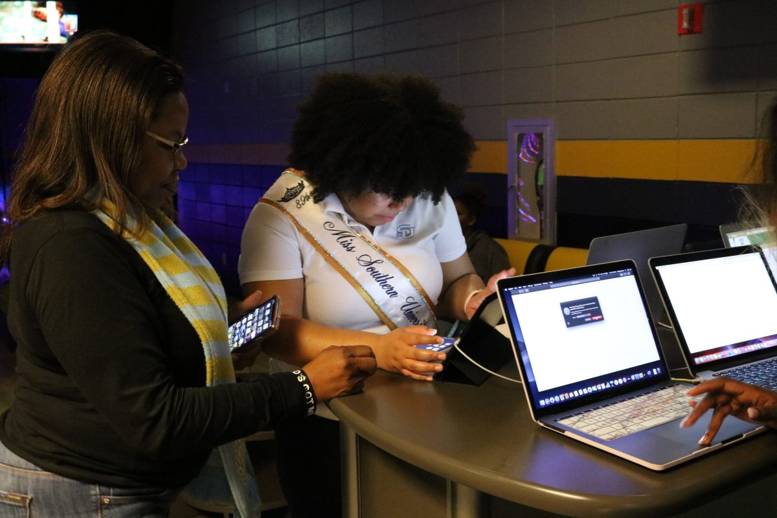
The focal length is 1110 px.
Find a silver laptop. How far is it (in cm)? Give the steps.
Pixel: (602, 365)
Edge pixels: (518, 276), (688, 458)
Span in the image = sqrt((688 - 518)^2 + (458 - 276)^2) = 249 px
Physical span ≈ 38.2 cm
Depth = focal length * physical span / span in the image = 1110 * 38.2 / 249 = 170.3 cm
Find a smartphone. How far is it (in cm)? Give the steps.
Pixel: (256, 324)
Edge pixels: (229, 345), (280, 304)
Span in the image = sqrt((280 - 229)^2 + (345 - 304)^2) = 65 px
Physical span ≈ 10.7 cm
Depth = focal length * physical span / span in the image = 1110 * 10.7 / 65 = 182.7 cm
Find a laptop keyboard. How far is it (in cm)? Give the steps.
Pixel: (632, 414)
Edge pixels: (557, 421), (692, 398)
Span in the image = sqrt((692 - 557)^2 + (421 - 398)^2) = 137 px
Physical span ≈ 20.6 cm
Depth = focal length * physical span / span in the image = 1110 * 20.6 / 137 = 166.9 cm
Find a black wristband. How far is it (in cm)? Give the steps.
Pixel: (306, 392)
Edge pixels: (300, 369), (312, 414)
Span in the image = sqrt((312 - 300)^2 + (414 - 369)^2) = 47 px
Physical span ≈ 7.2 cm
Depth = focal length * physical span / span in the image = 1110 * 7.2 / 47 = 170.0 cm
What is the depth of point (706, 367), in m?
1.86
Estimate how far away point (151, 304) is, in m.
1.57
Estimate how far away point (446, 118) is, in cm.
214.0
